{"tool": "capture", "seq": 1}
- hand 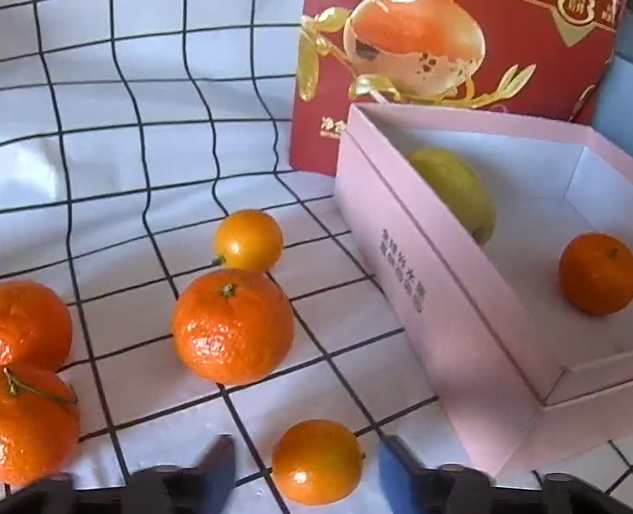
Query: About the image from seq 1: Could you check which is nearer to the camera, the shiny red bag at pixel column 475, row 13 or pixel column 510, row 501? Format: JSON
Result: {"estimate": "pixel column 510, row 501"}
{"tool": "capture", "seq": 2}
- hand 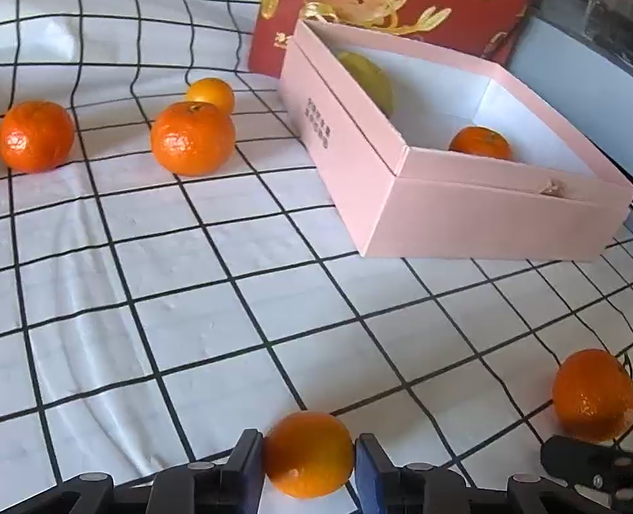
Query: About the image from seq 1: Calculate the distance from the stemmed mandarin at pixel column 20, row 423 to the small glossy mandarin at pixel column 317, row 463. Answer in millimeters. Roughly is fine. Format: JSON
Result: {"estimate_mm": 97}
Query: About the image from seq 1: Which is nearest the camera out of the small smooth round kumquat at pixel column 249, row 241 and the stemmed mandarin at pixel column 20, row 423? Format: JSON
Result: {"estimate": "stemmed mandarin"}
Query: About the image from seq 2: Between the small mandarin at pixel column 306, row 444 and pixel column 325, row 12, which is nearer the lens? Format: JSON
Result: {"estimate": "small mandarin at pixel column 306, row 444"}
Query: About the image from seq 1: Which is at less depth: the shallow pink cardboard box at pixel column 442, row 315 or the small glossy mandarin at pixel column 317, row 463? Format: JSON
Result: {"estimate": "small glossy mandarin"}
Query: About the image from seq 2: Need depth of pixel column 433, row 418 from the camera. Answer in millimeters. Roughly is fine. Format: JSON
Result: {"estimate_mm": 192}
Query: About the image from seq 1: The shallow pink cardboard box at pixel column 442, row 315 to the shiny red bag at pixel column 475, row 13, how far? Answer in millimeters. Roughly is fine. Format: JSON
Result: {"estimate_mm": 192}
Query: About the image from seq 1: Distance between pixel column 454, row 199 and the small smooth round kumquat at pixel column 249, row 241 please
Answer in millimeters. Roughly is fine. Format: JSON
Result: {"estimate_mm": 99}
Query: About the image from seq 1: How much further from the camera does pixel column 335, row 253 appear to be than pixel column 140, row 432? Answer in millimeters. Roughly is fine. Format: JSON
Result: {"estimate_mm": 99}
